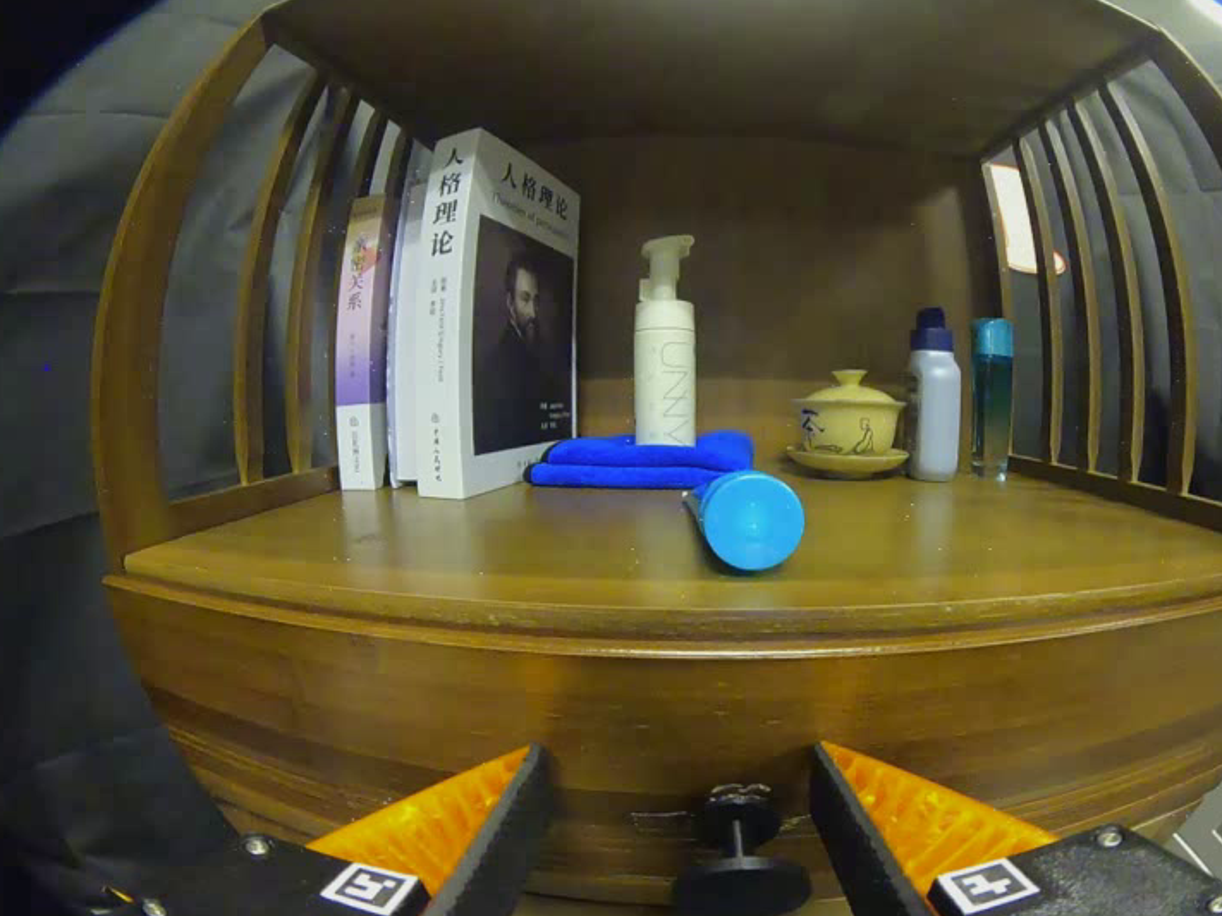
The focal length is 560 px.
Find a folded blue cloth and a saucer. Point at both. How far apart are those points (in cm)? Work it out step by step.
Folded blue cloth: pixel (640, 461), depth ~ 34.1 cm
Saucer: pixel (848, 466), depth ~ 36.5 cm
Offset in the image plane ~ 13.7 cm
Depth offset = 36.5 - 34.1 = 2.4 cm
Straight-line distance = sqrt(offset in the image plane**2 + depth offset**2) = sqrt(13.7**2 + 2.4**2) = 13.9 cm
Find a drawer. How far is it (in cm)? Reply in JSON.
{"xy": [593, 736], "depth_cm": 14.0}
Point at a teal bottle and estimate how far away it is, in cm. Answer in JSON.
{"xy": [992, 384], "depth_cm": 38.1}
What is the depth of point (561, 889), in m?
0.153
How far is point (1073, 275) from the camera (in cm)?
30.2
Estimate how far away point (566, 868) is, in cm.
15.1
